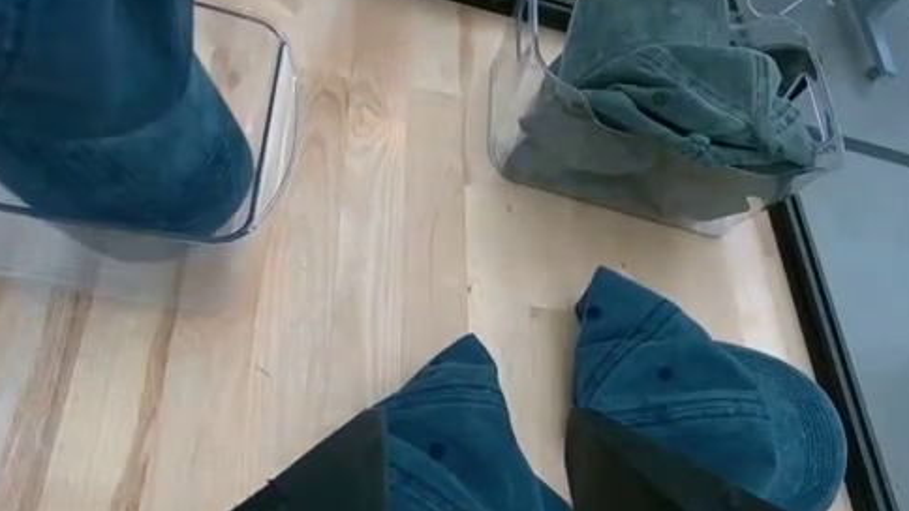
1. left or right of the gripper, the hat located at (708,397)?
right
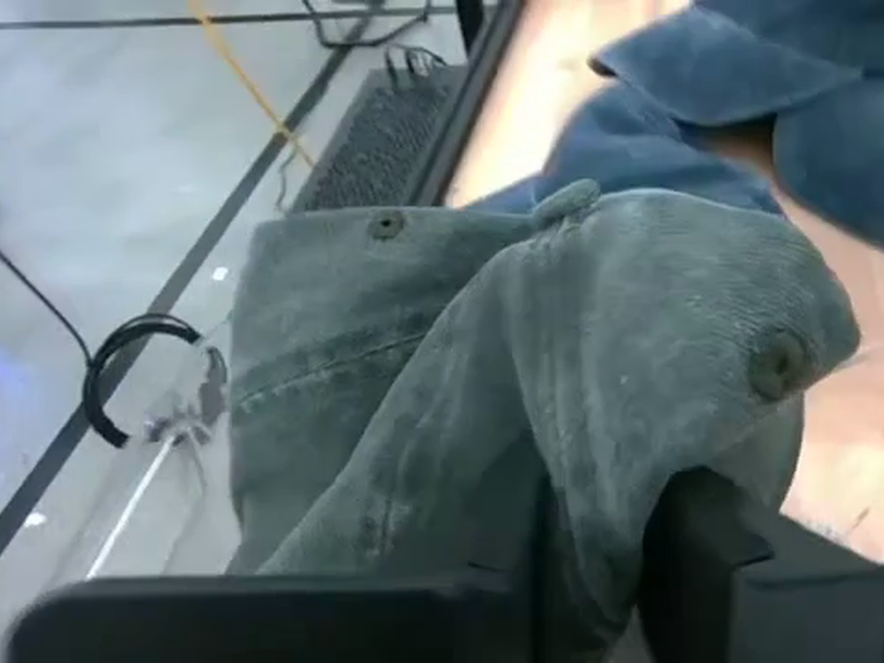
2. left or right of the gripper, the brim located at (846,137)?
right
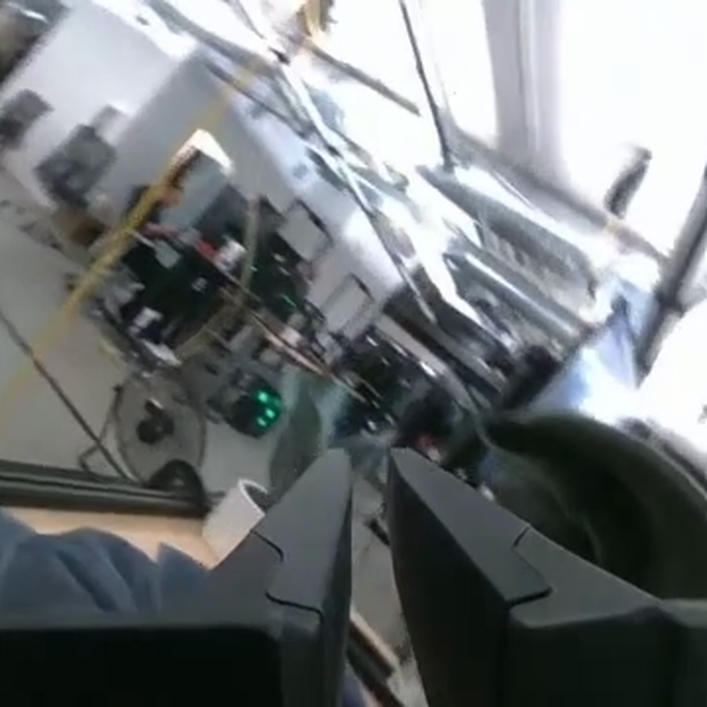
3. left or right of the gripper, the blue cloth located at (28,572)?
left
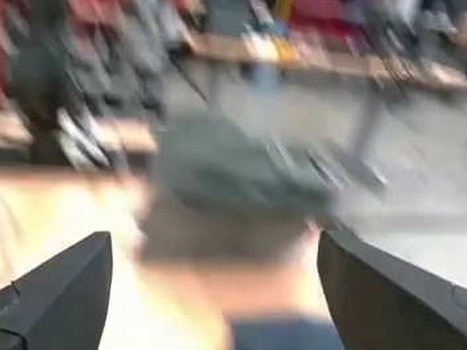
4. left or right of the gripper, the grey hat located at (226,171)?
right
